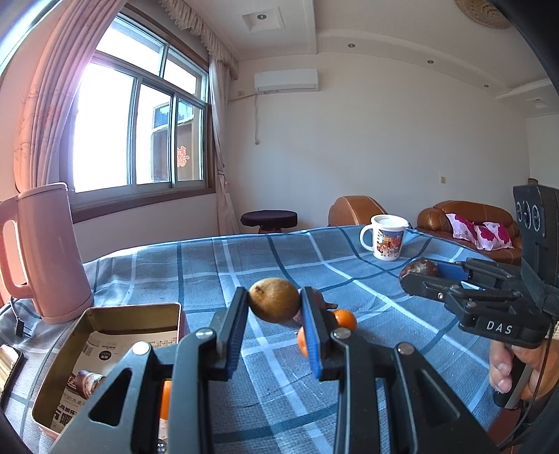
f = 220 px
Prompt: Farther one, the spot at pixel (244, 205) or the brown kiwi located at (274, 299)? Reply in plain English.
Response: The more distant is the spot at pixel (244, 205).

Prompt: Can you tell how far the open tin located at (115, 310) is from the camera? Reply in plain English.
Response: About 8.4 inches.

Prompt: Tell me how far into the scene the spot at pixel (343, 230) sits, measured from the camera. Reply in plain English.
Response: That's 21.9 inches.

